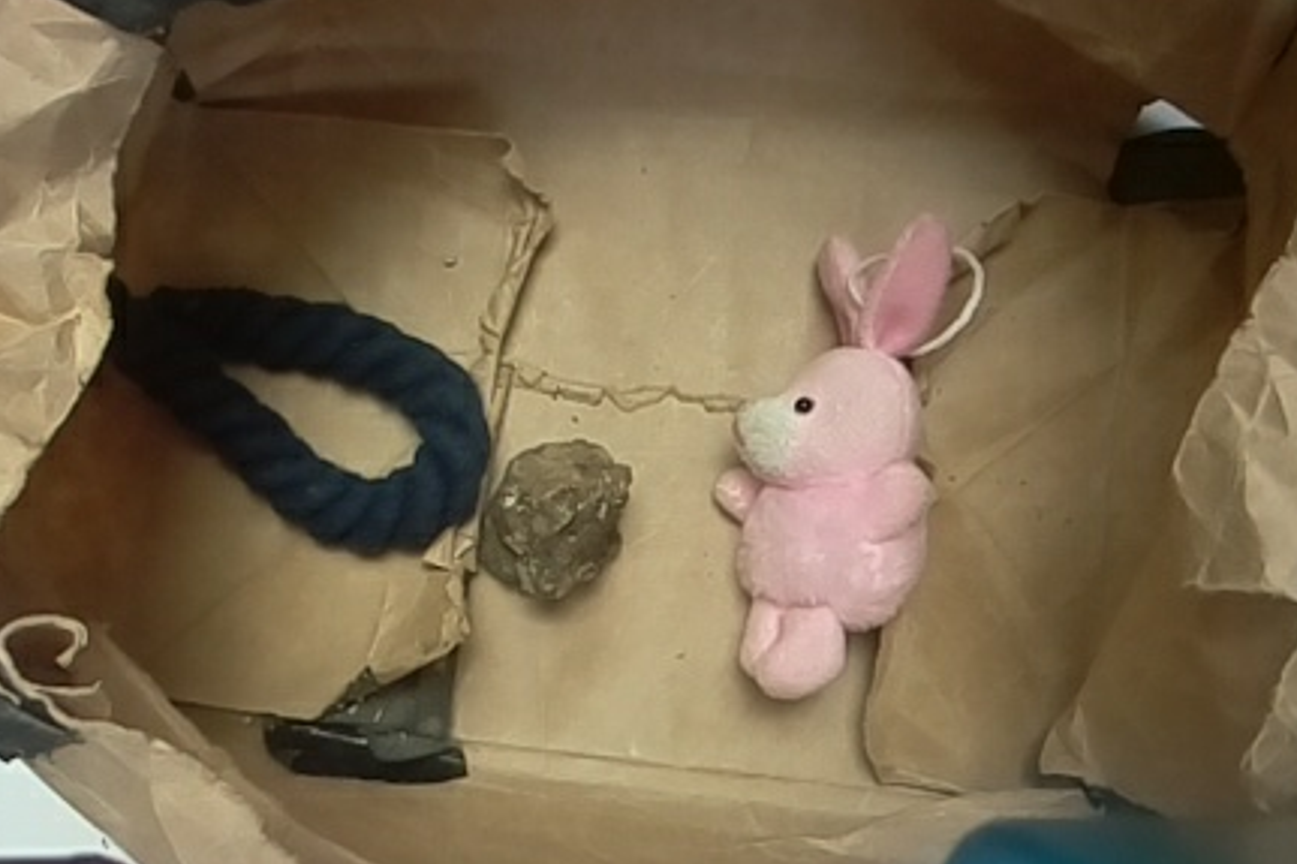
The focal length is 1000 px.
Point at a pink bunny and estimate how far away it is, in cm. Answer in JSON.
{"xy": [832, 495], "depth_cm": 21.6}
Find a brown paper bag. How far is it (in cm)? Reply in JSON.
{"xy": [564, 112], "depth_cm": 24.5}
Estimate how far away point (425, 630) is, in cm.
22.9
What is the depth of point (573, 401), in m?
0.25
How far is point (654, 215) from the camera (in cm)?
24.7
